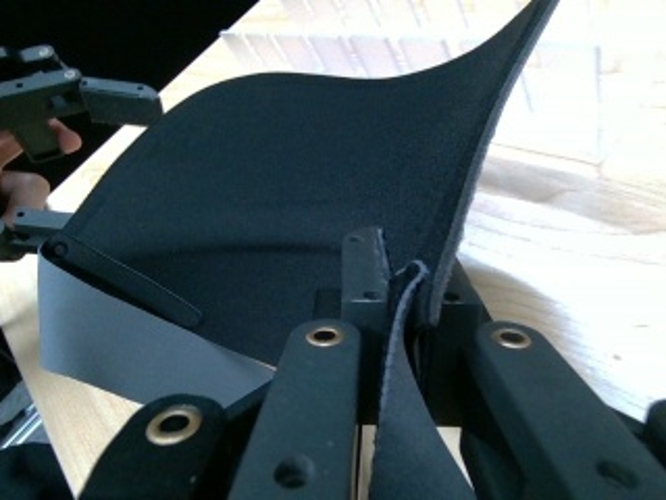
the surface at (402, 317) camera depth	3.1 inches
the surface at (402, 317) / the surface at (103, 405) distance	9.9 inches
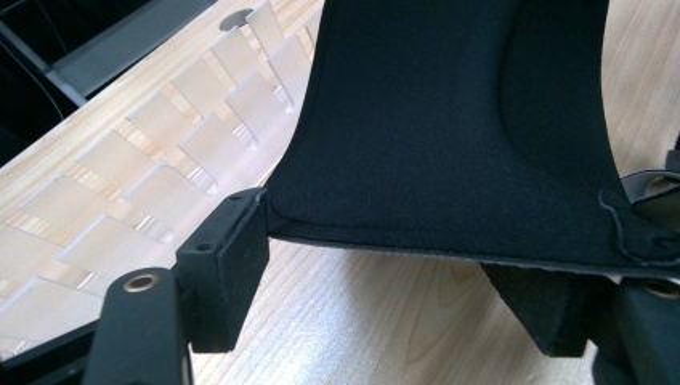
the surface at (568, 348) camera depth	3.4 inches
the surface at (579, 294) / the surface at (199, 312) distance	3.5 inches
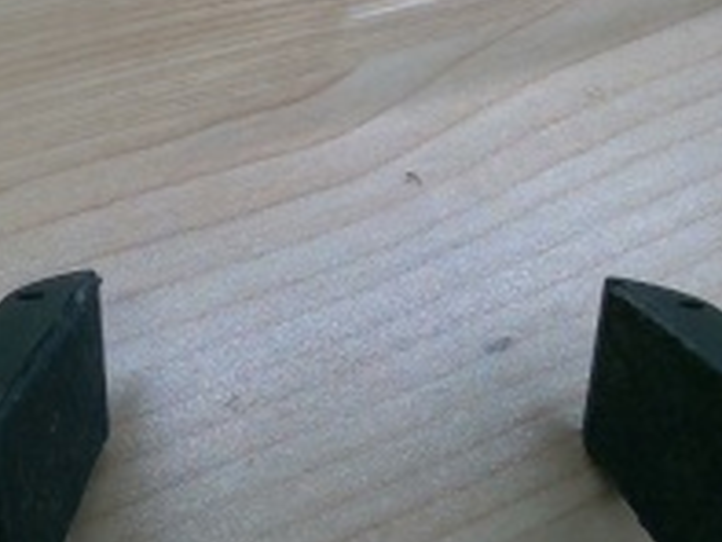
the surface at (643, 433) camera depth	4.3 inches
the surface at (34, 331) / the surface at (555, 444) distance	4.1 inches
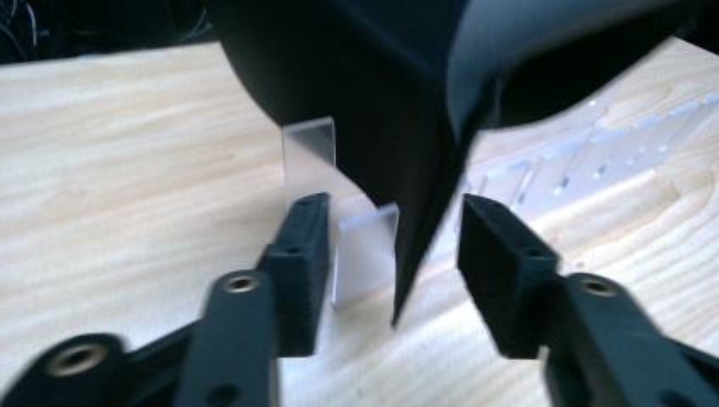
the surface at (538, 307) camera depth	3.0 inches
